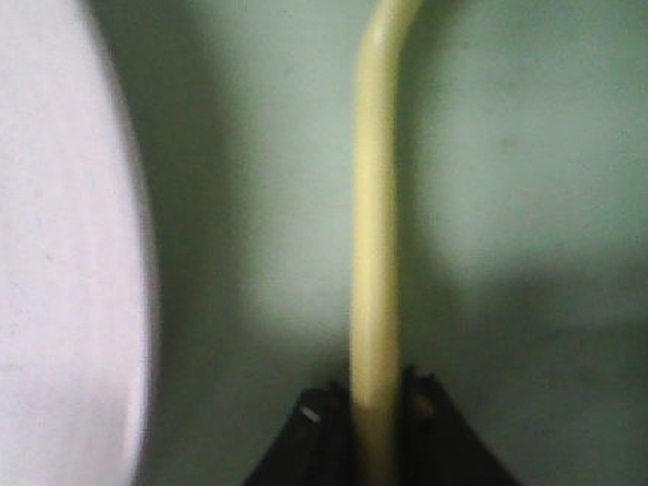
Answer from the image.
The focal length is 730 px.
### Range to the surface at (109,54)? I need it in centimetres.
12.7

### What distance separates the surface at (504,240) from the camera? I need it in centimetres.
11.8

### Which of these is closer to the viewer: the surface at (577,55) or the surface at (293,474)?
surface at (293,474)

